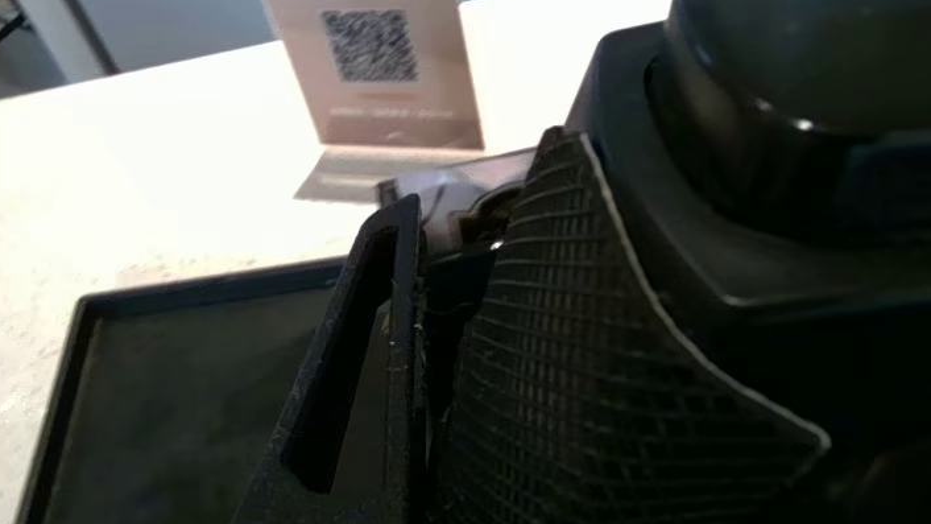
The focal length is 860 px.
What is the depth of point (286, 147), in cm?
52.5
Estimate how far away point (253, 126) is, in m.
0.544
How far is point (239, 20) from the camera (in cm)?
192.7
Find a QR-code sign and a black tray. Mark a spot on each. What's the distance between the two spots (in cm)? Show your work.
QR-code sign: pixel (369, 42), depth ~ 43.3 cm
Black tray: pixel (187, 350), depth ~ 43.1 cm
Difference across the image ~ 18.1 cm
Depth difference = 43.3 - 43.1 = 0.2 cm
Distance = sqrt(difference across the image**2 + depth difference**2) = sqrt(18.1**2 + 0.2**2) = 18.1 cm
